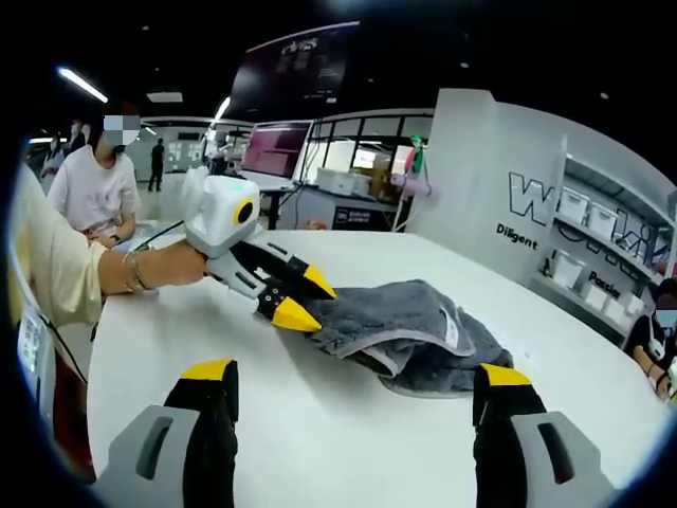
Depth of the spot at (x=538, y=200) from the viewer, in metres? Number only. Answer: 1.73
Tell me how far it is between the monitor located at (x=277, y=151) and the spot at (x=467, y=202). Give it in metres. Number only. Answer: 2.30
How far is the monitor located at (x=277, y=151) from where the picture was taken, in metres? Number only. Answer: 0.72
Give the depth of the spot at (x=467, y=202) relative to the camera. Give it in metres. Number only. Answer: 2.31
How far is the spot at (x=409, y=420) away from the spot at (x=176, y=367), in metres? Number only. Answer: 0.25
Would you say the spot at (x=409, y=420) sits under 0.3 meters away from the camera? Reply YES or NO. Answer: YES
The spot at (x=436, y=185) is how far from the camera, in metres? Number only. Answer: 2.49
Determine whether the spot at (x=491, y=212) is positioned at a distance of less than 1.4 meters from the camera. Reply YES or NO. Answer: NO
